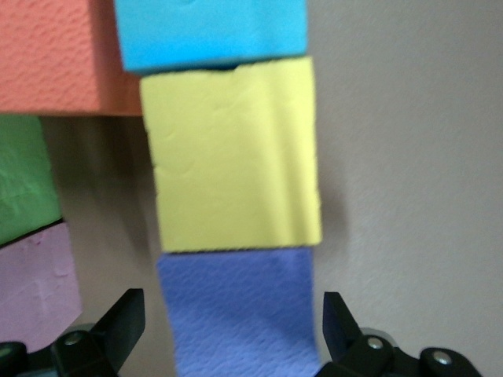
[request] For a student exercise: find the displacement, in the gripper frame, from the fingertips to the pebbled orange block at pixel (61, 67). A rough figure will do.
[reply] left: 0.05 metres, then up: 0.11 metres, then back: 0.06 metres
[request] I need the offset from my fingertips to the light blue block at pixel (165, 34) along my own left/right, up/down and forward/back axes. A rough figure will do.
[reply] left: 0.02 metres, then up: 0.12 metres, then back: 0.06 metres
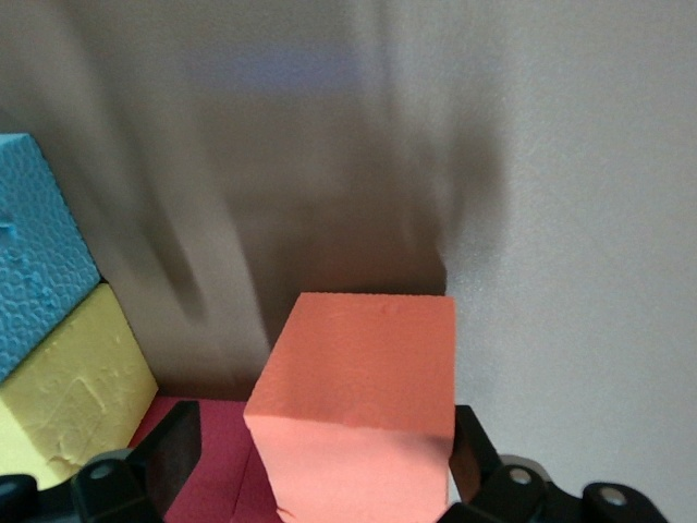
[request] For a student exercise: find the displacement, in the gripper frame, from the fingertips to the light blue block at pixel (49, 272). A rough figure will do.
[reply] left: 0.09 metres, then up: 0.06 metres, then back: 0.02 metres
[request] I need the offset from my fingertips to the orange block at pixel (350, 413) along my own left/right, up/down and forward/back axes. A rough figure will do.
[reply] right: 0.01 metres, then up: 0.02 metres, then back: 0.04 metres
